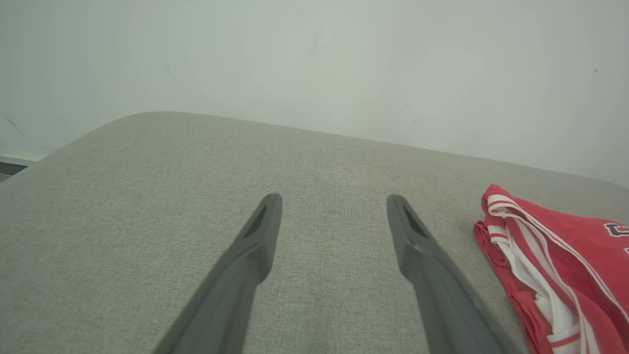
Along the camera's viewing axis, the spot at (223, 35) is 0.570 meters out.
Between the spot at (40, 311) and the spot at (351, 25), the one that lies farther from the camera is the spot at (351, 25).
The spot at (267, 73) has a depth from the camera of 0.605 meters.
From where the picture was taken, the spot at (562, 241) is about 0.216 meters away.
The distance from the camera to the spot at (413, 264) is 0.078 meters.
